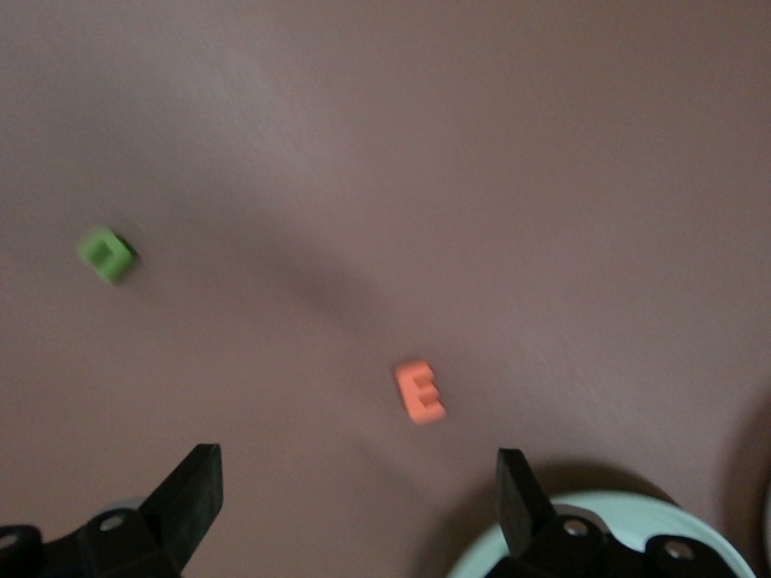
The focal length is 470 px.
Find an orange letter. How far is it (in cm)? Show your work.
Location: (421, 390)
Endpoints: (402, 398), (436, 387)
Size in the image = sqrt((436 - 402)^2 + (398 - 387)^2) = 36 px
True size: about 2.1 cm
Depth = focal length * true size / size in the image = 470 * 2.1 / 36 = 27.4 cm
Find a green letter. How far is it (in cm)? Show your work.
Location: (106, 253)
Endpoints: (88, 235), (126, 272)
Size in the image = sqrt((126 - 88)^2 + (272 - 235)^2) = 53 px
True size: about 2.9 cm
Depth = focal length * true size / size in the image = 470 * 2.9 / 53 = 25.7 cm
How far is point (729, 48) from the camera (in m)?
0.269
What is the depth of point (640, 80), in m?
0.270
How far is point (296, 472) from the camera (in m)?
0.286
